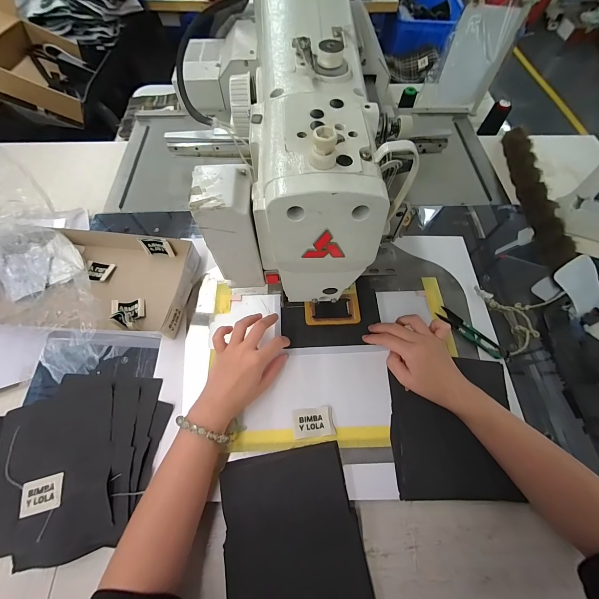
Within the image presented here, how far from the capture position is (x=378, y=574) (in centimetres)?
31.6

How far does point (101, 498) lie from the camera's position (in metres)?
0.316

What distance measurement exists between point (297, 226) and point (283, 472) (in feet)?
0.976

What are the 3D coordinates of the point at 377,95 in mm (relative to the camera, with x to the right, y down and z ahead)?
(182, -478, 650)

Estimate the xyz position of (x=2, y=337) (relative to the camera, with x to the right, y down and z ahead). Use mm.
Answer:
(-446, 57, 418)

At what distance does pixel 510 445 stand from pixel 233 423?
1.090 ft

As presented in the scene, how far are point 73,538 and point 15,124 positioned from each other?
1.311 m

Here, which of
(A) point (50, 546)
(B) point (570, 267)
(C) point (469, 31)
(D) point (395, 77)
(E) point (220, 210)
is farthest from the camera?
(D) point (395, 77)

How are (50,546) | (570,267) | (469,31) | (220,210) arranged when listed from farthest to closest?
(469,31) > (570,267) > (50,546) > (220,210)

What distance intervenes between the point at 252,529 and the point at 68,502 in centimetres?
21.0

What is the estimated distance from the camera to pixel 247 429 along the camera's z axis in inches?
14.32

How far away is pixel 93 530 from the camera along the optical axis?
0.311m

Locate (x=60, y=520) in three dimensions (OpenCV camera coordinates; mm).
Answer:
(-266, 246, 310)

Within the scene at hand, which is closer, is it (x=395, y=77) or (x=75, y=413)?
(x=75, y=413)

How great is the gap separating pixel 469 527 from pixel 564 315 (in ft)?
1.103

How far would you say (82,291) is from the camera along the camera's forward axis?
0.401 metres

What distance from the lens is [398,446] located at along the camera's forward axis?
1.161ft

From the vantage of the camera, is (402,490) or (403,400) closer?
(402,490)

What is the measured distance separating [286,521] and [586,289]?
0.581m

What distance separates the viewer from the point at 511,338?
425 millimetres

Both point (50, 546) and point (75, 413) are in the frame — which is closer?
point (50, 546)

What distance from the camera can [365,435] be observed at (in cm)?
36.2

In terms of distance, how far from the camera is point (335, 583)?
307mm
